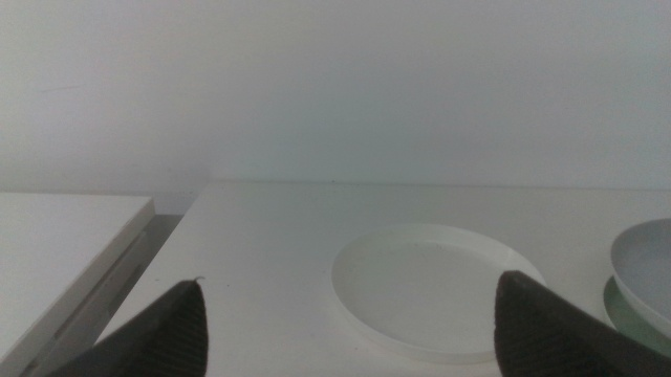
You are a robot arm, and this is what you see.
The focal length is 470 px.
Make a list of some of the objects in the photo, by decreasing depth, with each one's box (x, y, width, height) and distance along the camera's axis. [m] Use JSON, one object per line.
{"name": "white plate", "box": [611, 219, 60, 119], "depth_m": 0.450}
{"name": "white plate", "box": [331, 224, 213, 139], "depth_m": 0.422}

